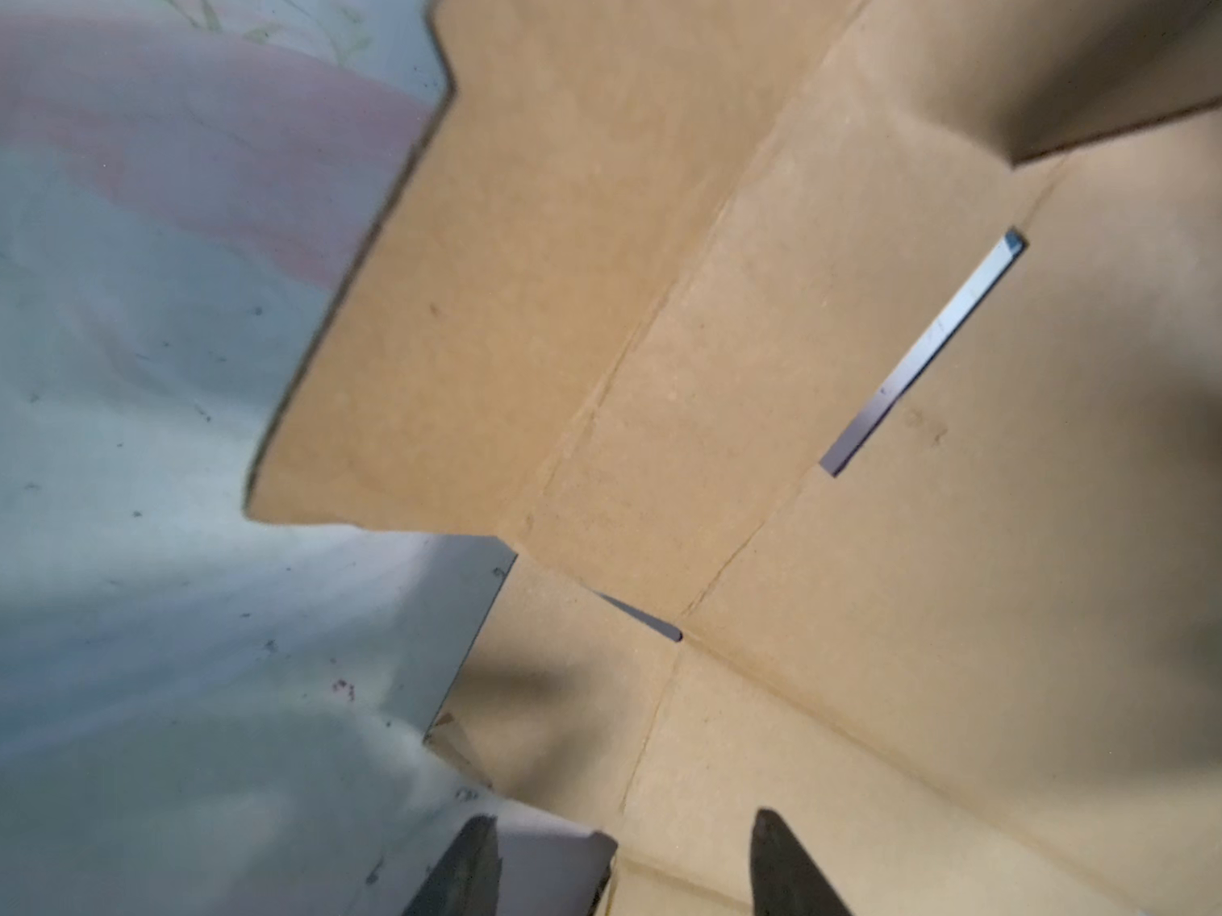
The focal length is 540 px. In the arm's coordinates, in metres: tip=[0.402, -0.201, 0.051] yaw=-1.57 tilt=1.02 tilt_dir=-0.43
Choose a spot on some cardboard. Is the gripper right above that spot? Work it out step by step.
Cardboard: at (956, 539)
Spot straight below the gripper: (539, 810)
Gap right in the image ≈ 0.076 m
Gap up in the image ≈ 0.054 m
Image right, in the arm's axes = (cos(yaw), sin(yaw)) = (cos(-1.57), sin(-1.57)) = (0.001, -1.000)
Image up, in the arm's axes = (-sin(yaw), cos(yaw)) = (1.000, 0.001)
Move = gap right * image right + gap up * image up = 0.076 * (0.001, -1.000) + 0.054 * (1.000, 0.001) = (0.054, -0.076) m
New position = tip + move = (0.402, -0.201) + (0.054, -0.076) = (0.456, -0.277) m
Distance to move = sqrt(0.054^2 + (-0.076)^2) = 0.093 m
Lined up (within 0.02 m)? 0.093 >= 0.02, so no
